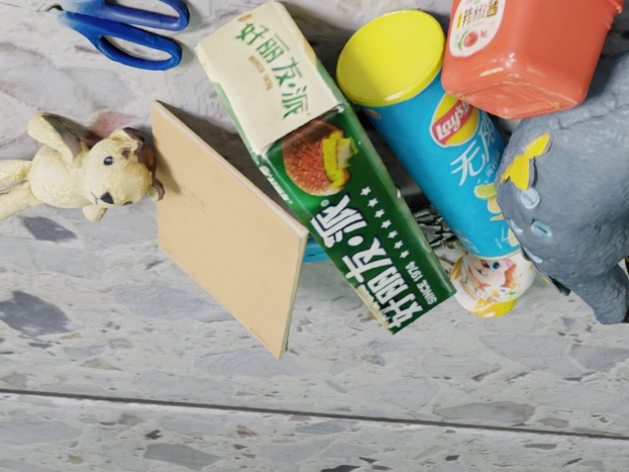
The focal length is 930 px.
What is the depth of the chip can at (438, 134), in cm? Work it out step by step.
Edges: (372, 19), (502, 257)
Actual size across the line of sight ≈ 18.6 cm
Apparent size = √((502 - 372)² + (257 - 19)²) = 271 px
Depth = focal length × actual size / apparent size = 930 × 18.6 / 271 = 63.8 cm
